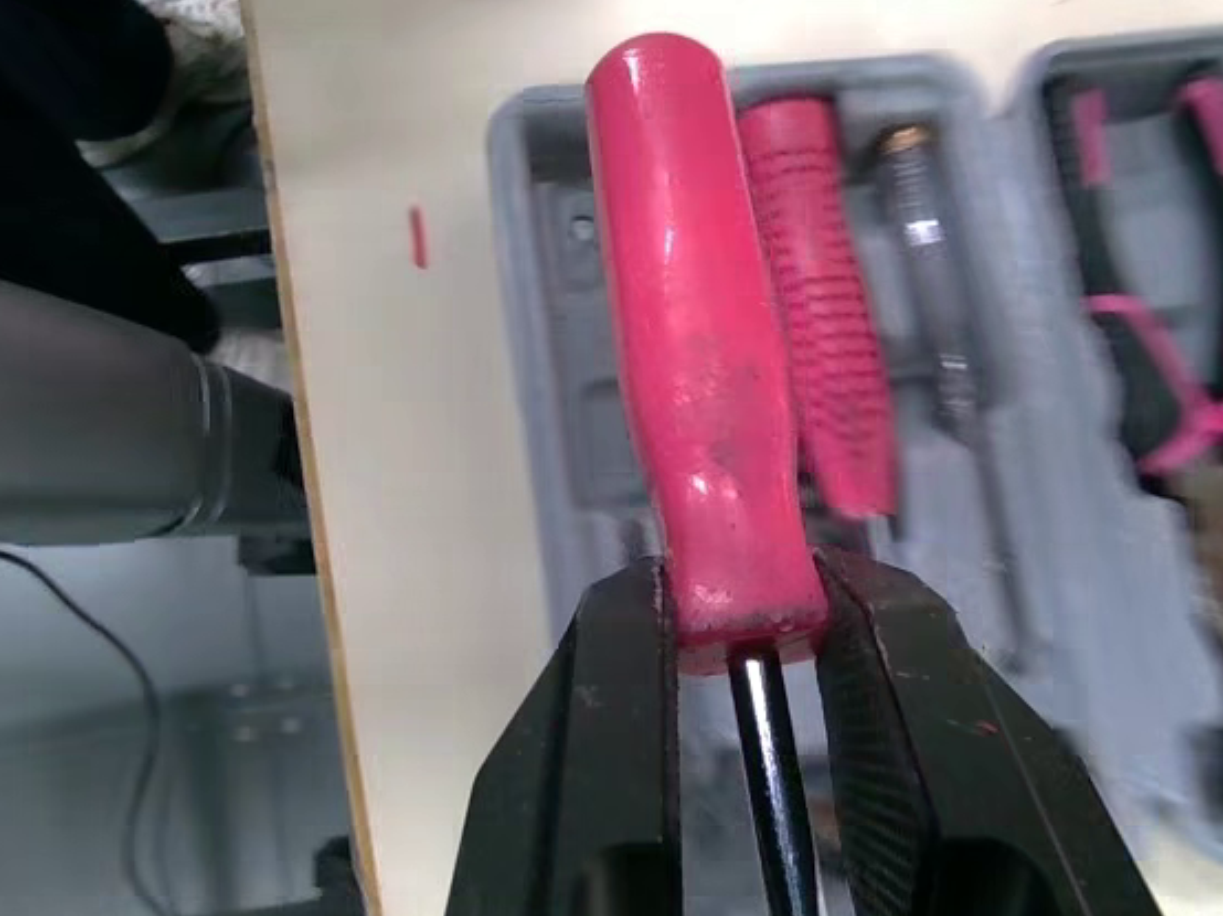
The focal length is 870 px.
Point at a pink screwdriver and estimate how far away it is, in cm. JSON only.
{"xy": [698, 310], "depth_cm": 10.0}
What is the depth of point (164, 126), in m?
0.989
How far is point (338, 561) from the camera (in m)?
0.197
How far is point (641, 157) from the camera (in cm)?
10.6
